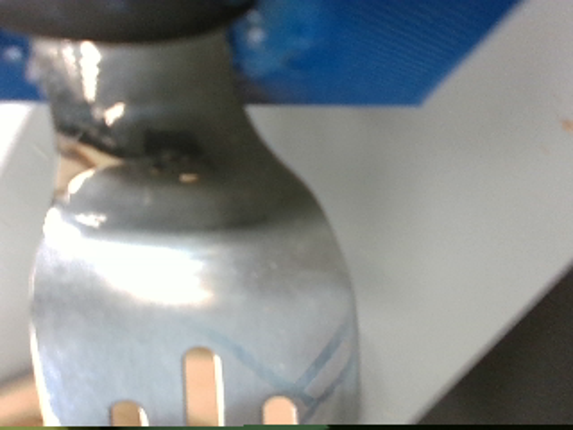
the point at (487,369) z distance from camera	392 mm
the point at (543,88) depth	165 mm
range to the point at (495,215)	183 mm
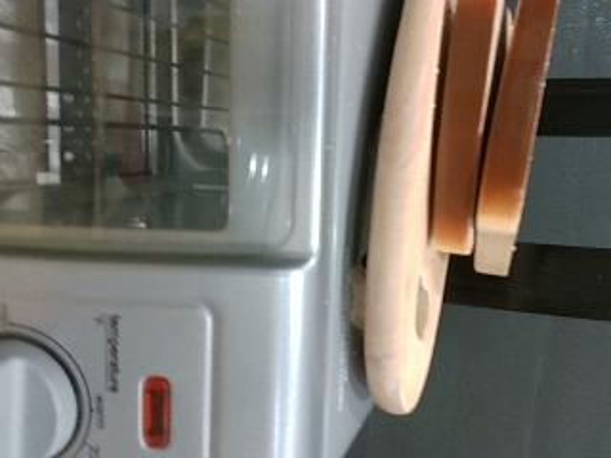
the point at (499,334) z distance from camera	441 mm
the point at (52,403) depth	148 mm
range to the point at (373,216)	164 mm
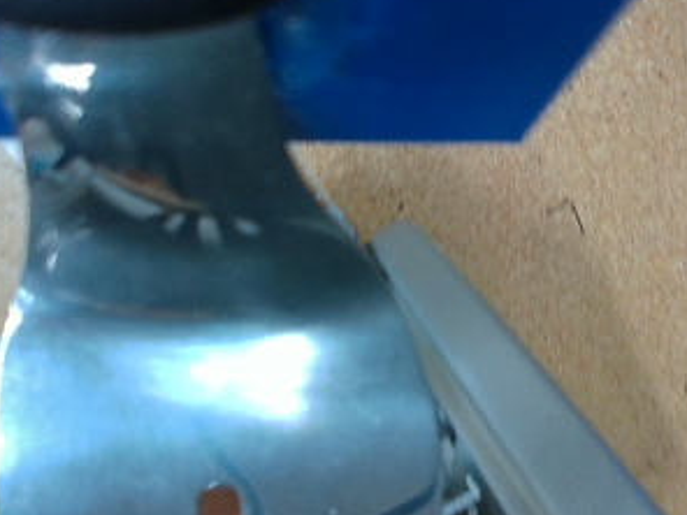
the point at (569,161) z distance from camera	330 mm
the point at (393,186) depth	320 mm
range to the point at (667,175)	343 mm
